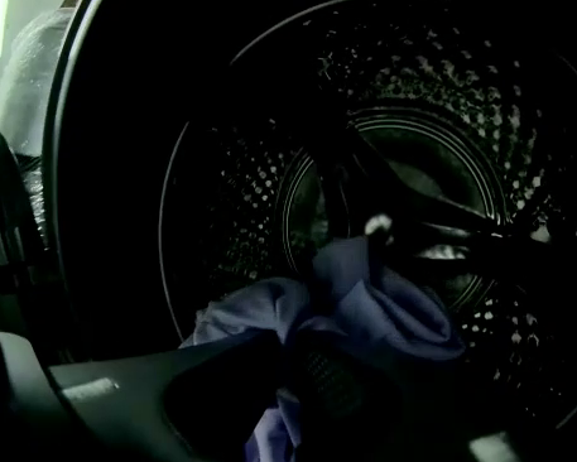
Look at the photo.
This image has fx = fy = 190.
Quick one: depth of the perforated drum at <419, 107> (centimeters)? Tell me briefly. Maybe 29.9 centimeters.
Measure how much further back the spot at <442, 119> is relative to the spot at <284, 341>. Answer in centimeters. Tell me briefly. Looks like 19.1 centimeters.
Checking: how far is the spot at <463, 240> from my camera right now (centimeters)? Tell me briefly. Maybe 30.9 centimeters.
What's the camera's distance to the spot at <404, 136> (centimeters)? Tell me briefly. Around 34.9 centimeters.
